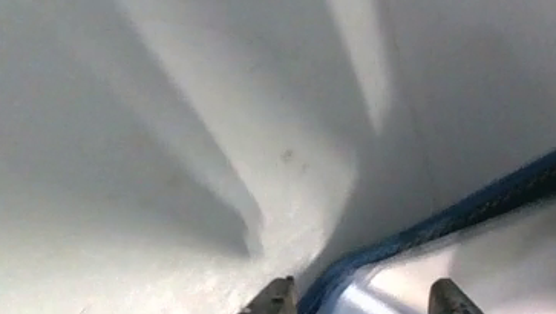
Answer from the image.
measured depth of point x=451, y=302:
4.7 in
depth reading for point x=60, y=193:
5.1 in
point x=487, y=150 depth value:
6.4 in
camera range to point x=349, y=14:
5.3 in
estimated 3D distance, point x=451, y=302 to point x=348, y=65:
2.1 in
